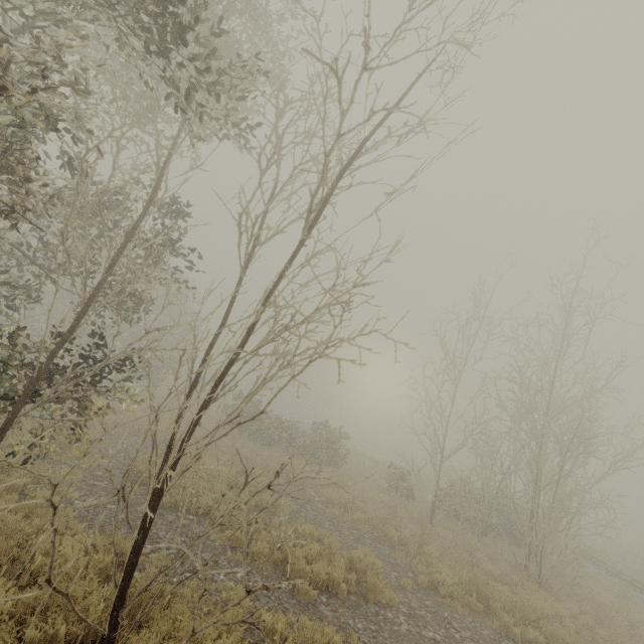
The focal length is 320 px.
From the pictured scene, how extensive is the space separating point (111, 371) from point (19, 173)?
16.7 ft

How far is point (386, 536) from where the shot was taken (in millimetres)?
13930

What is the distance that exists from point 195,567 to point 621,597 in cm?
2137

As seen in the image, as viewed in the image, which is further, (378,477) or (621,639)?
(378,477)

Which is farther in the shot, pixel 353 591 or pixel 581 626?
pixel 581 626

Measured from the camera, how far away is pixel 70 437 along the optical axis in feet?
22.9

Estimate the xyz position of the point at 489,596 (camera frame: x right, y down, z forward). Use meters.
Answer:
(5.39, 8.82, 10.35)

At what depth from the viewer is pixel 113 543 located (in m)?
3.89

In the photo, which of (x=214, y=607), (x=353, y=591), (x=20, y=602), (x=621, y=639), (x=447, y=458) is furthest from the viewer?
(x=447, y=458)

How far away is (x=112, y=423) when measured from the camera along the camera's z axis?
1664 cm

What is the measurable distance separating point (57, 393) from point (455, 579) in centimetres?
1270

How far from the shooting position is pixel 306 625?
635 cm

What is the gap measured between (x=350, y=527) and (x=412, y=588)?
4201 millimetres

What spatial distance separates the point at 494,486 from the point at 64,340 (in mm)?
23584

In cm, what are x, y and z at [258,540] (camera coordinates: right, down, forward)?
(-184, 631, 928)

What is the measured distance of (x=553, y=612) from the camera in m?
10.3

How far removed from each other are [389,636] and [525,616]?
5.84 meters

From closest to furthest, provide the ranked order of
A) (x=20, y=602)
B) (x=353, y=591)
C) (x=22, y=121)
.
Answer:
(x=22, y=121)
(x=20, y=602)
(x=353, y=591)

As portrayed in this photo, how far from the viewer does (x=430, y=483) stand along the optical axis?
28297 millimetres

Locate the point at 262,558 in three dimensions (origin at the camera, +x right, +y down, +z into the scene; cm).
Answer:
(-157, 621, 844)

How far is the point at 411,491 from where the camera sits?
895 inches

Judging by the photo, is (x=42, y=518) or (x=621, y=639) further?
(x=621, y=639)
